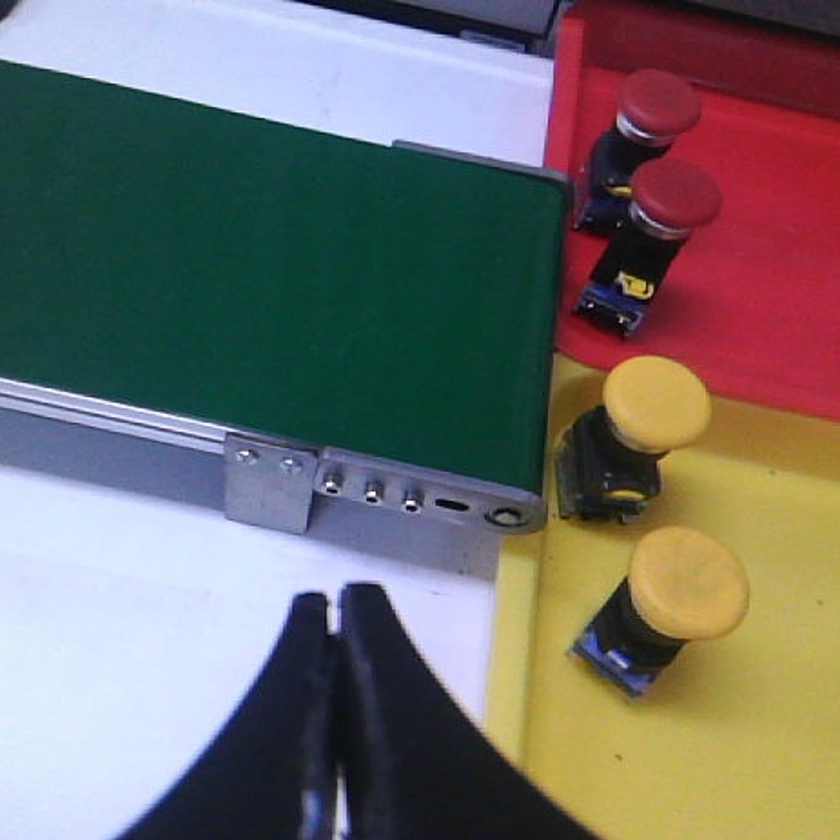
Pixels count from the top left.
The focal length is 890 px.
I'm wondering whether the red button seen at (673, 191) is less wide than 3 inches. Return a boolean. Answer: True
Teleop here, how wide is the yellow button seen at (686, 579) so I can set the jaws (inches)? Answer: 1.5 inches.
